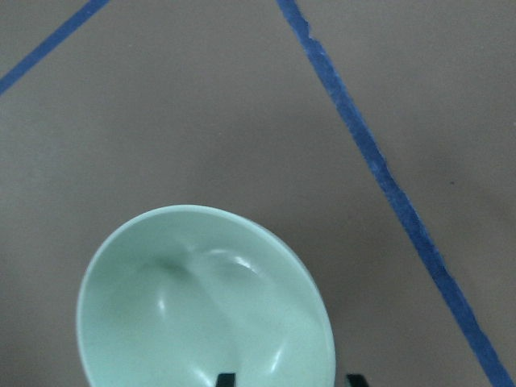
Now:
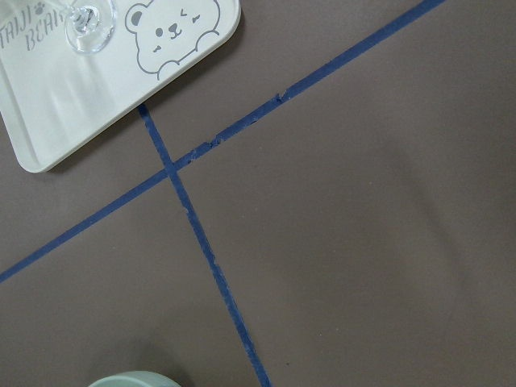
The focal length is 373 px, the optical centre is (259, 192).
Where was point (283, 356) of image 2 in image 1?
[443, 171]
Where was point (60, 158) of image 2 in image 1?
out of view
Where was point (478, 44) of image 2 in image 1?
out of view
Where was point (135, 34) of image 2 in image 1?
out of view
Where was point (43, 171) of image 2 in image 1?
out of view
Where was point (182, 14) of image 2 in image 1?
out of view
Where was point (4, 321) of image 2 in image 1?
out of view
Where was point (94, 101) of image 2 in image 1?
out of view
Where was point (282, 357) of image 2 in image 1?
[441, 172]
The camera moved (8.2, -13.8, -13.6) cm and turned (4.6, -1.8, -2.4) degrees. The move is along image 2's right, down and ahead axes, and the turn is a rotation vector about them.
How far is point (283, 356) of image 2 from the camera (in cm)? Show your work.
Same point in image 1: (443, 171)
Lens distortion: small
Corrected for the turn = (443, 171) rotated by (-4.6, 1.8, 2.4) degrees = (458, 209)
Disparity in x = 458 - 283 = 175 px
Pixels from centre = 458 - 259 = 199 px
Depth = (focal length * move right - pixels from centre * move ahead) / disparity = (373 * 8.2 - 199 * (-13.6)) / 175 = (3058.6 - (-2706.4)) / 175 = 5765 / 175 = 32.9 cm
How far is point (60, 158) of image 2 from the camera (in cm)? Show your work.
Same point in image 1: out of view, so can't triangulate
Depth ≈ 41.2 cm
